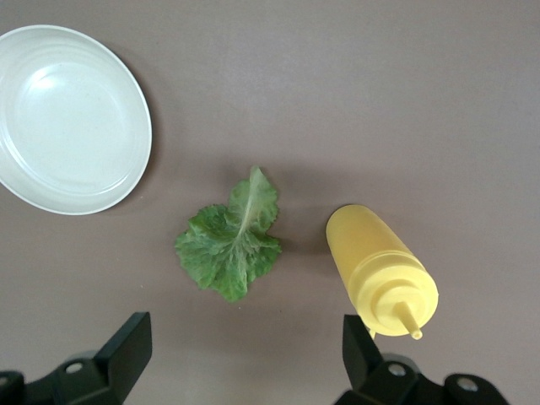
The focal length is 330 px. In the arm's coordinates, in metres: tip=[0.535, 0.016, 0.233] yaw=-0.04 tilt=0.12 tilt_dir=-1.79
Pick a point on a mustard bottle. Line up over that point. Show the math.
Mustard bottle: pixel (391, 288)
Going straight down, the gripper lands at: (264, 210)
Error right in the picture ≈ 0.096 m
Error up in the picture ≈ -0.019 m
Picture right, in the arm's axes = (cos(yaw), sin(yaw)) = (cos(-0.04), sin(-0.04)) = (0.999, -0.040)
Picture up, in the arm's axes = (-sin(yaw), cos(yaw)) = (0.040, 0.999)
Move = error right × picture right + error up × picture up = 0.096 × (0.999, -0.040) + (-0.019) × (0.040, 0.999) = (0.095, -0.023) m
Target = tip + move = (0.535, 0.016) + (0.095, -0.023) = (0.630, -0.007) m
Distance to move = √(0.095² + (-0.023)²) = 0.098 m
Lined up before the move (within 0.02 m)? 0.098 ≥ 0.02, so no
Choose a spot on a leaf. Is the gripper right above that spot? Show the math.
Leaf: pixel (225, 249)
Going straight down, the gripper lands at: (264, 210)
Error right in the picture ≈ -0.048 m
Error up in the picture ≈ -0.048 m
Picture right, in the arm's axes = (cos(yaw), sin(yaw)) = (cos(-0.04), sin(-0.04)) = (0.999, -0.040)
Picture up, in the arm's axes = (-sin(yaw), cos(yaw)) = (0.040, 0.999)
Move = error right × picture right + error up × picture up = -0.048 × (0.999, -0.040) + (-0.048) × (0.040, 0.999) = (-0.050, -0.046) m
Target = tip + move = (0.535, 0.016) + (-0.050, -0.046) = (0.485, -0.030) m
Distance to move = √((-0.050)² + (-0.046)²) = 0.068 m
Lined up (within 0.02 m)? 0.068 ≥ 0.02, so no
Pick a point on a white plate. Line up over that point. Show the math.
White plate: pixel (76, 128)
Going straight down, the gripper lands at: (264, 210)
Error right in the picture ≈ -0.214 m
Error up in the picture ≈ 0.095 m
Picture right, in the arm's axes = (cos(yaw), sin(yaw)) = (cos(-0.04), sin(-0.04)) = (0.999, -0.040)
Picture up, in the arm's axes = (-sin(yaw), cos(yaw)) = (0.040, 0.999)
Move = error right × picture right + error up × picture up = -0.214 × (0.999, -0.040) + 0.095 × (0.040, 0.999) = (-0.210, 0.103) m
Target = tip + move = (0.535, 0.016) + (-0.210, 0.103) = (0.325, 0.119) m
Distance to move = √((-0.210)² + 0.103²) = 0.234 m
Lined up before the move (within 0.02 m)? 0.234 ≥ 0.02, so no
